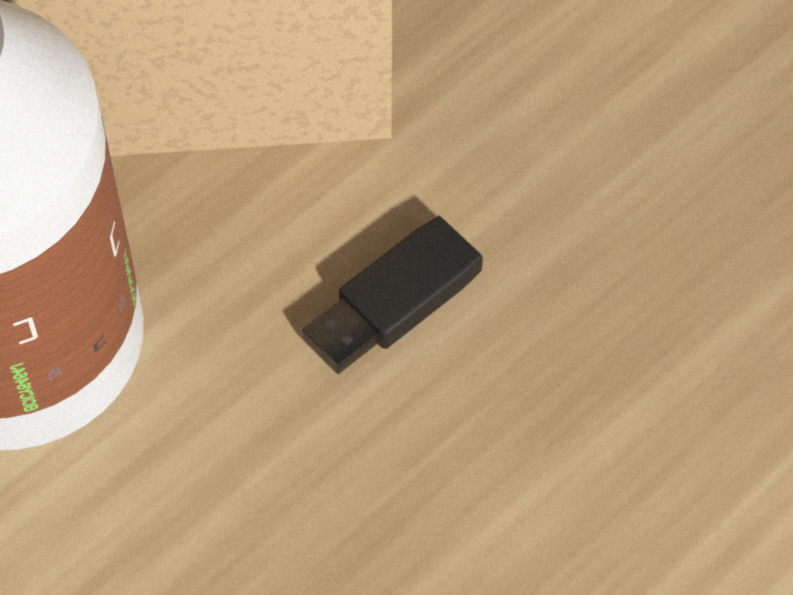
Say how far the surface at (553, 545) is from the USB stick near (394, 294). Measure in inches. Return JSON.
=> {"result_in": 2.5}
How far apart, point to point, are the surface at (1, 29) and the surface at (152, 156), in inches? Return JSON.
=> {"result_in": 4.6}
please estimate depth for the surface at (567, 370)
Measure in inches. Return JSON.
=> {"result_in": 17.4}
